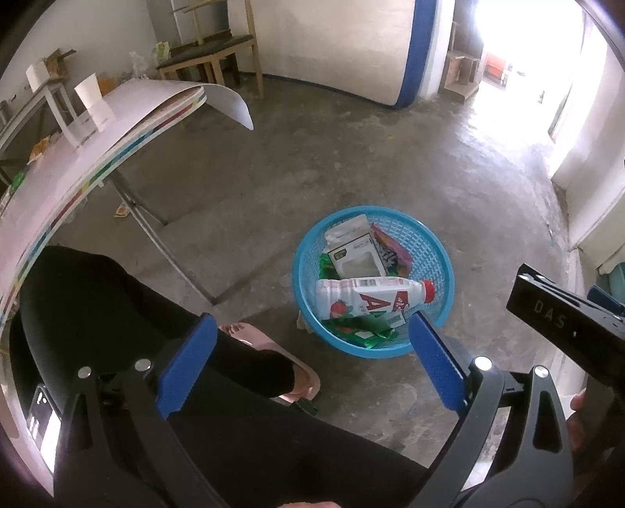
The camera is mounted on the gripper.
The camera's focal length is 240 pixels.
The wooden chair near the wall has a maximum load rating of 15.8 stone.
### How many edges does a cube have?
Twelve

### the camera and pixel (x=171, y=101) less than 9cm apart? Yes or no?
no

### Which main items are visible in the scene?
A basket, a bottle, a table, a wooden chair, a pink shoe and a gripper

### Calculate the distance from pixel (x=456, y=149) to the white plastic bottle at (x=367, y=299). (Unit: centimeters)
93.9

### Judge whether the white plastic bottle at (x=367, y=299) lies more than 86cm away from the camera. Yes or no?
no

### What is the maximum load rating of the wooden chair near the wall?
15.8 stone

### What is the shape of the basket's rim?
Round

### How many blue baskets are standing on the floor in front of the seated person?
One

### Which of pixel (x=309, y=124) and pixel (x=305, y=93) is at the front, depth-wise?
pixel (x=309, y=124)

